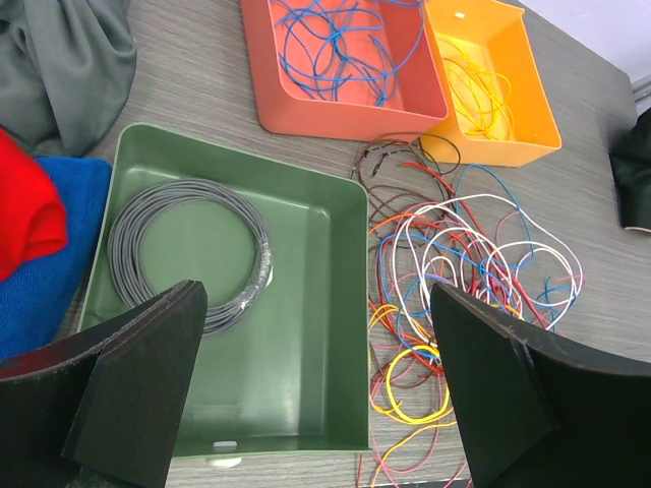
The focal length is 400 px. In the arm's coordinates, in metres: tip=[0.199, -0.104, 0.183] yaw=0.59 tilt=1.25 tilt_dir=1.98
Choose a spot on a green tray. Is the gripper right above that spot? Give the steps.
Green tray: at (279, 385)
Where the gripper would land: (212, 337)
Offset right in the picture ≈ 0.054 m
Offset up in the picture ≈ -0.034 m
Picture right, in the arm's axes = (cos(yaw), sin(yaw)) = (cos(0.59), sin(0.59)) = (0.831, 0.556)
Picture up, in the arm's axes = (-sin(yaw), cos(yaw)) = (-0.556, 0.831)
Move = offset right × picture right + offset up × picture up = 0.054 × (0.831, 0.556) + (-0.034) × (-0.556, 0.831) = (0.064, 0.002) m
Target = tip + move = (0.199, -0.104) + (0.064, 0.002) = (0.263, -0.102) m
Length of the move = √(0.064² + 0.002²) = 0.064 m
Lined up (within 0.02 m)? 0.064 ≥ 0.02, so no
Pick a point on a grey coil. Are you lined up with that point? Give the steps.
Grey coil: at (136, 218)
Where the gripper would land: (212, 337)
Offset right in the picture ≈ -0.062 m
Offset up in the picture ≈ 0.079 m
Picture right, in the arm's axes = (cos(yaw), sin(yaw)) = (cos(0.59), sin(0.59)) = (0.831, 0.556)
Picture up, in the arm's axes = (-sin(yaw), cos(yaw)) = (-0.556, 0.831)
Move = offset right × picture right + offset up × picture up = -0.062 × (0.831, 0.556) + 0.079 × (-0.556, 0.831) = (-0.095, 0.031) m
Target = tip + move = (0.199, -0.104) + (-0.095, 0.031) = (0.104, -0.073) m
Length of the move = √((-0.095)² + 0.031²) = 0.100 m
Lined up (within 0.02 m)? 0.100 ≥ 0.02, so no
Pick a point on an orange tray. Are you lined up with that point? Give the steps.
Orange tray: at (288, 111)
Where the gripper would land: (212, 337)
Offset right in the picture ≈ 0.036 m
Offset up in the picture ≈ 0.179 m
Picture right, in the arm's axes = (cos(yaw), sin(yaw)) = (cos(0.59), sin(0.59)) = (0.831, 0.556)
Picture up, in the arm's axes = (-sin(yaw), cos(yaw)) = (-0.556, 0.831)
Move = offset right × picture right + offset up × picture up = 0.036 × (0.831, 0.556) + 0.179 × (-0.556, 0.831) = (-0.070, 0.169) m
Target = tip + move = (0.199, -0.104) + (-0.070, 0.169) = (0.129, 0.065) m
Length of the move = √((-0.070)² + 0.169²) = 0.183 m
Lined up (within 0.02 m)? 0.183 ≥ 0.02, so no
